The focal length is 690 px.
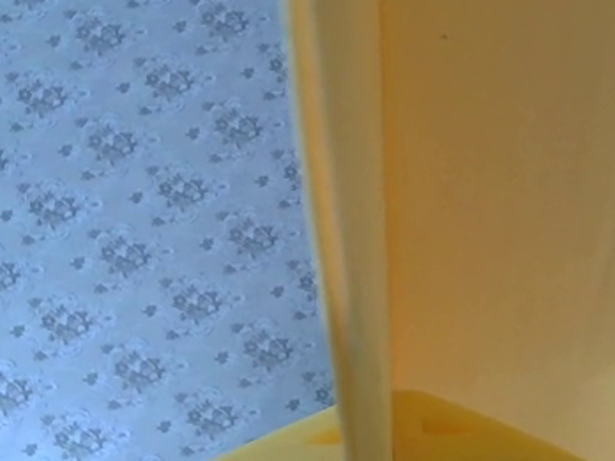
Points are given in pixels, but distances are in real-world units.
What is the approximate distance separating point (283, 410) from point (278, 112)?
0.305m

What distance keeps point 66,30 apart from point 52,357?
332mm

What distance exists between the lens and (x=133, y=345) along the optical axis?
0.719 metres

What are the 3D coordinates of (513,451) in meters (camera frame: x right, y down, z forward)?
(0.022, 0.024, 0.074)

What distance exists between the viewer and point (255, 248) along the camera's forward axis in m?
0.721

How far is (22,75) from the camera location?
72.5 cm

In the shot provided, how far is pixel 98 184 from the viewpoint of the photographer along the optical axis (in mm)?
723

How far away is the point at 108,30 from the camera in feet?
2.388

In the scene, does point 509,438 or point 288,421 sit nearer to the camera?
point 509,438

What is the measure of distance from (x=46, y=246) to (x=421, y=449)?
0.699m

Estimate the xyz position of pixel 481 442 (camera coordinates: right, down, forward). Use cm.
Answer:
(1.9, 2.3, 7.7)

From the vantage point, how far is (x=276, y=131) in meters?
0.725

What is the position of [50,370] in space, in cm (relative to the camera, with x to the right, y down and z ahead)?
(-25.0, 13.5, 71.7)

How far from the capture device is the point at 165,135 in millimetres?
725

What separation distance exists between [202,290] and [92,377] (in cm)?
13.4

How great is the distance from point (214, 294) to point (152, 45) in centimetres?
26.8

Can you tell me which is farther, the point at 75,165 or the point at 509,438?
the point at 75,165

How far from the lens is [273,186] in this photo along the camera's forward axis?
0.723 m

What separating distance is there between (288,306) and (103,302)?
0.185 m

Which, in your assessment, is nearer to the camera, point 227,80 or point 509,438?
point 509,438

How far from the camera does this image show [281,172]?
723mm
